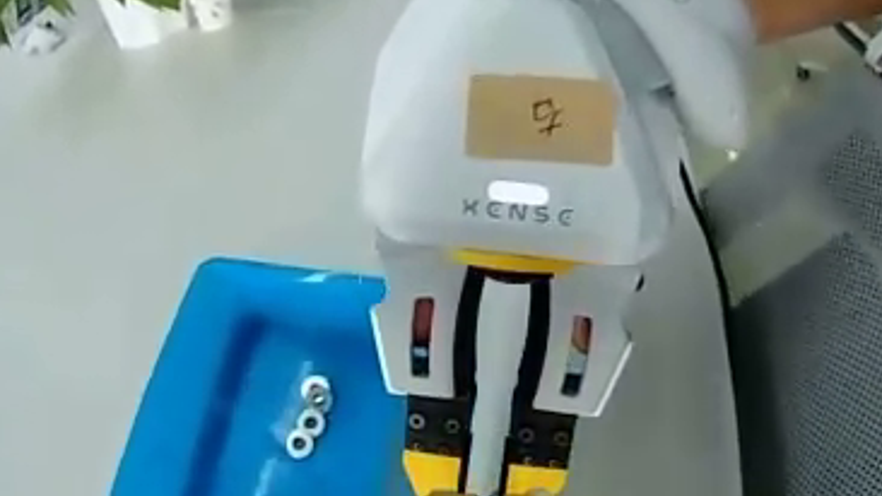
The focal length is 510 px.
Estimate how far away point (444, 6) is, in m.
0.097
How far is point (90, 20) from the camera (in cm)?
58.5
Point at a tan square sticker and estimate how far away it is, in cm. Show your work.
Location: (521, 119)
Opposite edges: (469, 114), (613, 123)
Size in the image = sqrt((613 - 469)^2 + (123 - 114)^2) = 144 px
Real size: about 2.5 cm
Distance from the camera = focal length * real size / size in the image = 510 * 2.5 / 144 = 8.9 cm
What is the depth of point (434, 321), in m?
0.161
